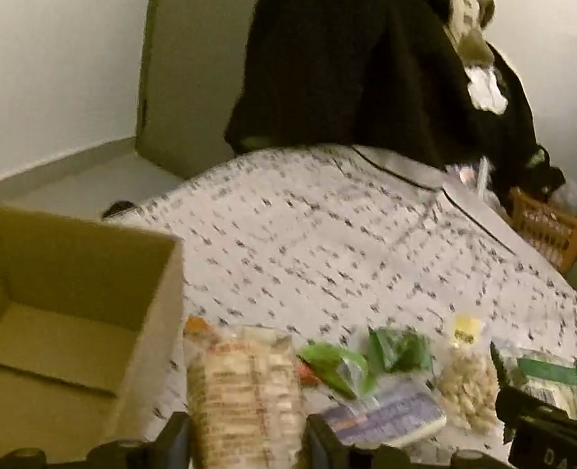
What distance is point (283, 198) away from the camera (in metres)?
0.553

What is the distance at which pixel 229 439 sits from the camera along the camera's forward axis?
12.3cm

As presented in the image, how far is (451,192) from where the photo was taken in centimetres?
63.0

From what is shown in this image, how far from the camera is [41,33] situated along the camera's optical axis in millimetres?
1123

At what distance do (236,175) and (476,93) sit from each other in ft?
1.353

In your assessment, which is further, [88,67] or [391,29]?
[88,67]

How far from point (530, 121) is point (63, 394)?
32.30 inches

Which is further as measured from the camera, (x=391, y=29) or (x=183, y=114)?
(x=183, y=114)

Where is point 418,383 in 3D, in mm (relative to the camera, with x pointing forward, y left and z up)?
(358, -108, -118)

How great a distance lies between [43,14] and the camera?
3.596 feet

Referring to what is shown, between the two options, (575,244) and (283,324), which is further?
(575,244)

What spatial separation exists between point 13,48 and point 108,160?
571 mm

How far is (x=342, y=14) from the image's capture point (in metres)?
0.582

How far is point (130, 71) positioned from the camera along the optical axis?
147.8 cm

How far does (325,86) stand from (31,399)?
52.5 cm

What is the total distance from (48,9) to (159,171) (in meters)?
0.684

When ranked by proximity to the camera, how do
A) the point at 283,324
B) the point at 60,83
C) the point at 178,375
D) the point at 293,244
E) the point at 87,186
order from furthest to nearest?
1. the point at 87,186
2. the point at 60,83
3. the point at 293,244
4. the point at 283,324
5. the point at 178,375

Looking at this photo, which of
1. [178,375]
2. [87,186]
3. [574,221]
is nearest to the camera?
[178,375]

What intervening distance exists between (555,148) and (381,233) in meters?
0.635

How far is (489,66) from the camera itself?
71.8cm

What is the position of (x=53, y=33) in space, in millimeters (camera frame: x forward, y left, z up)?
(1158, 661, 618)

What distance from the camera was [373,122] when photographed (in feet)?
2.133

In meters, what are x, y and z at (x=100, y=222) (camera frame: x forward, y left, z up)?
(0.307, 0.129, 0.011)
